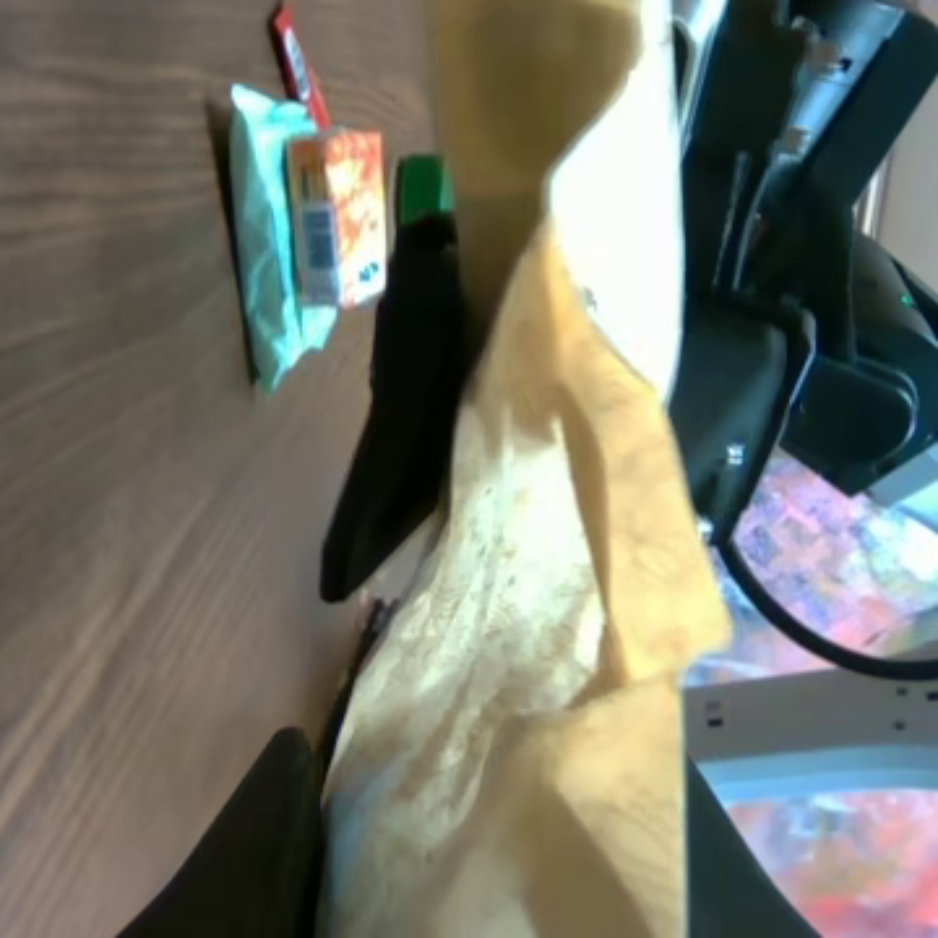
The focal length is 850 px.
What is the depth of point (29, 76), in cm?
23.4
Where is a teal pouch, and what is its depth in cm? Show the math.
Position in the image: (290, 326)
Opposite edges: (265, 96), (296, 363)
Span in pixels = √((296 - 265)² + (363 - 96)²) = 269 px
Actual span ≈ 11.6 cm
Depth = focal length × actual span / span in pixels = 850 × 11.6 / 269 = 36.7 cm
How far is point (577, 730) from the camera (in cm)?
6.6
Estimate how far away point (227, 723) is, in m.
0.37
